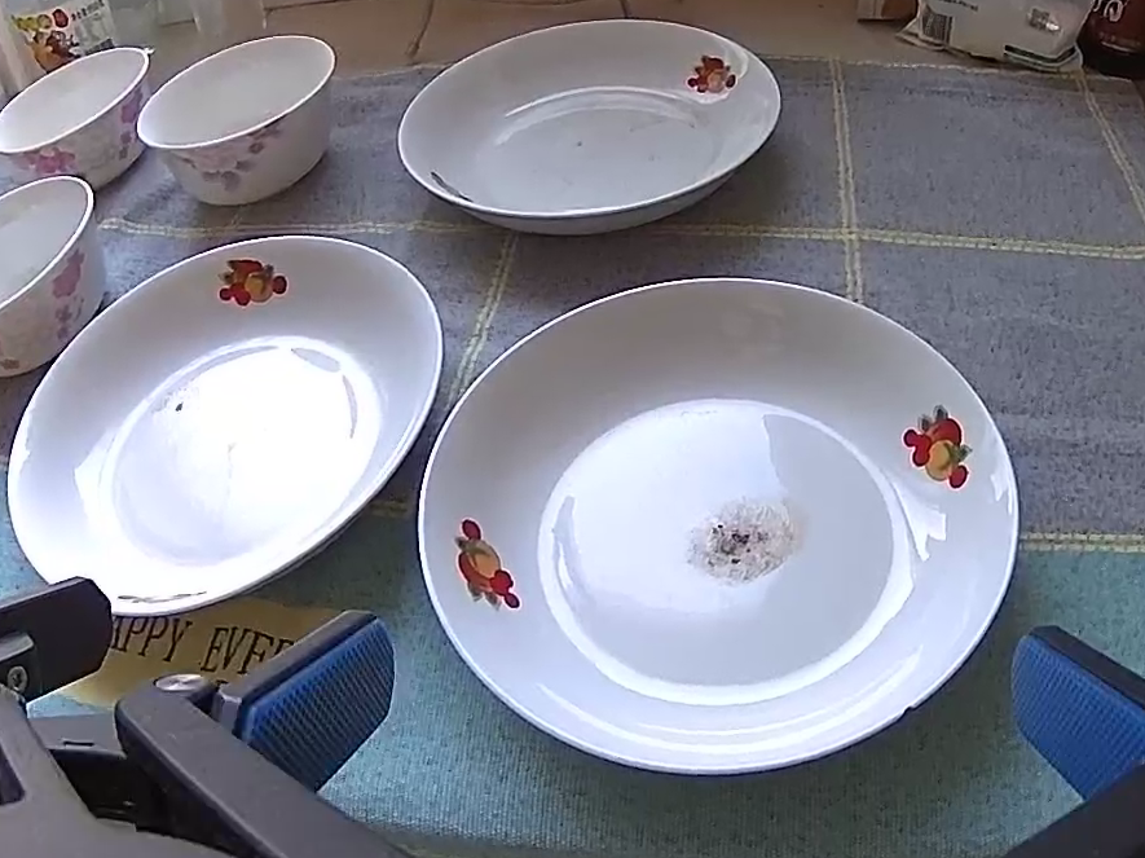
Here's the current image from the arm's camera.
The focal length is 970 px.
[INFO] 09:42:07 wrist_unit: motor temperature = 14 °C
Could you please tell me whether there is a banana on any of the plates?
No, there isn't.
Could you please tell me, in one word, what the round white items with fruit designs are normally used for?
Serving
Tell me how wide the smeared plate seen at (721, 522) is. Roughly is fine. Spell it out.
one hundred seventy-six millimetres
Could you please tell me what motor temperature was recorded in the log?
The recorded motor temperature was 14 °C.
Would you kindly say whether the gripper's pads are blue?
Yes, they are blue.
